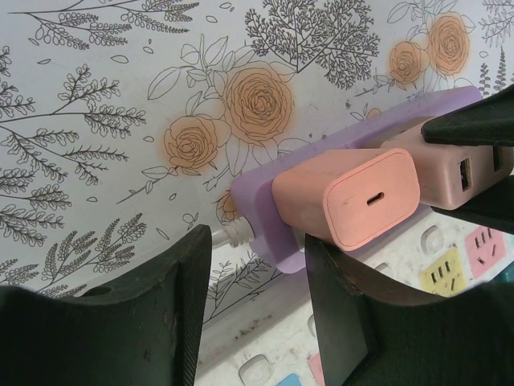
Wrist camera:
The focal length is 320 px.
[request] Which of the salmon plug @ [353, 201] or the purple strip @ [255, 211] would a right-to-left scan of the image pass over second? Answer in JSON.
[reply] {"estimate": "the purple strip"}
[request] Suppose the purple strip @ [255, 211] was accidentally set down in the salmon plug @ [353, 201]'s spot. To return it, should it go left or right in this view? Answer in JSON.
[reply] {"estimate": "left"}
